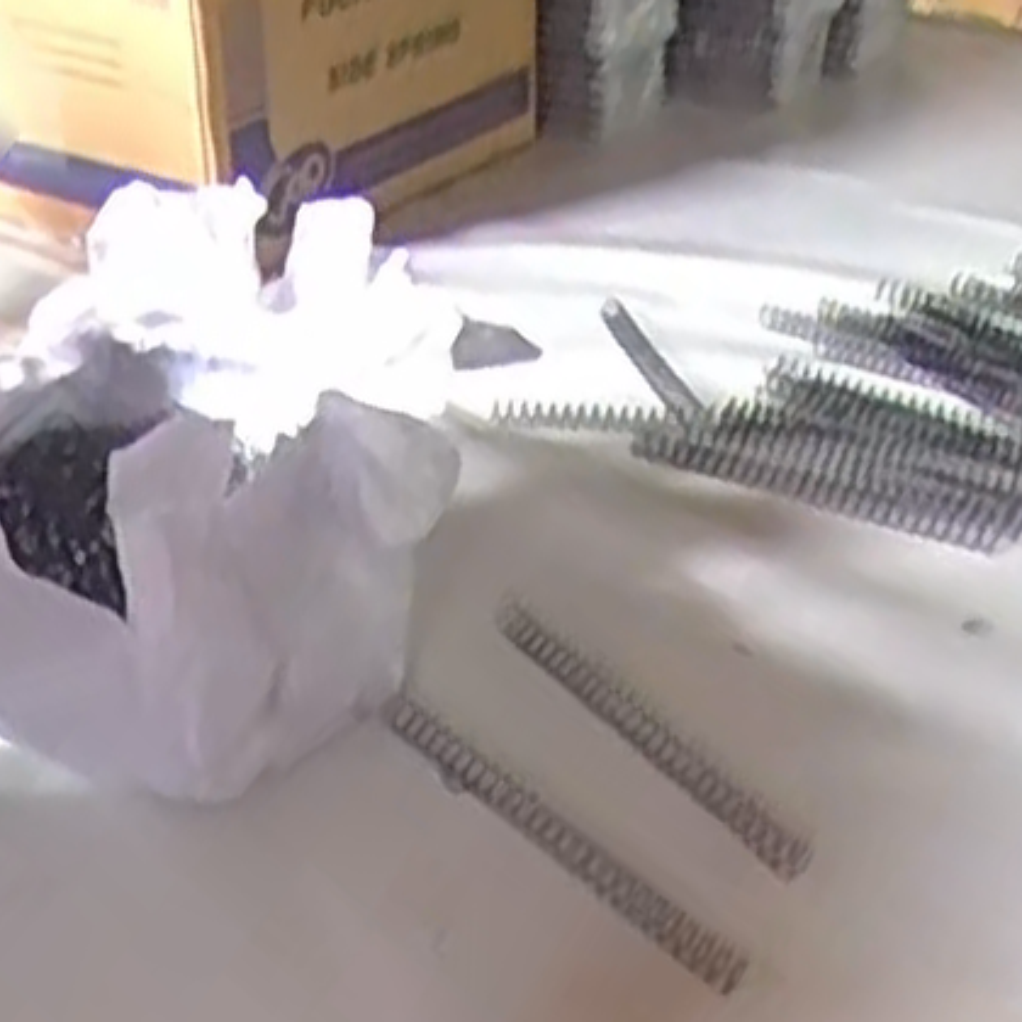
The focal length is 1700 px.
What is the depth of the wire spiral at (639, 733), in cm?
58.1
